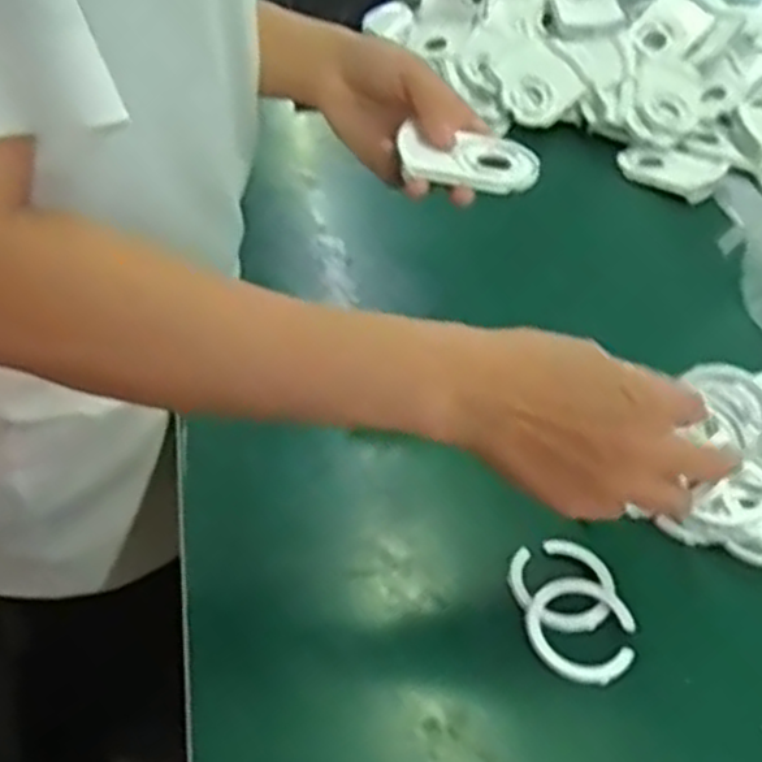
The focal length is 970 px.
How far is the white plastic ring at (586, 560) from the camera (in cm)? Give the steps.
Opposite edges: (507, 585), (615, 585)
Actual span ≈ 5.5 cm
Span in pixels = 615 − 507 = 108 px
Depth = focal length × actual span / span in pixels = 970 × 5.5 / 108 = 49.4 cm
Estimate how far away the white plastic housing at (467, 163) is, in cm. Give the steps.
Opposite edges: (395, 147), (540, 172)
Actual span ≈ 8.8 cm
Span in pixels = √((540 − 395)² + (172 − 147)²) = 147 px
Depth = focal length × actual span / span in pixels = 970 × 8.8 / 147 = 58.1 cm
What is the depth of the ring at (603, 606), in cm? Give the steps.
Opposite edges: (533, 651), (634, 651)
Actual span ≈ 4.9 cm
Span in pixels = 634 − 533 = 101 px
Depth = focal length × actual span / span in pixels = 970 × 4.9 / 101 = 47.1 cm
